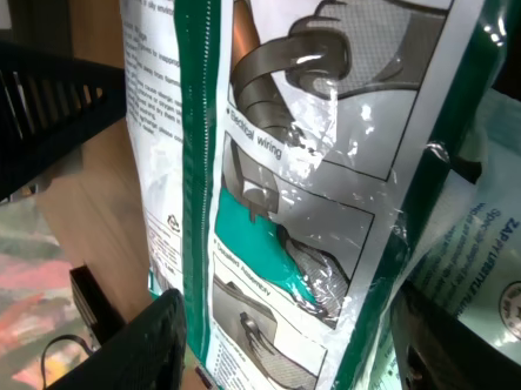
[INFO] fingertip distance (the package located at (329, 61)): 0.062 m.
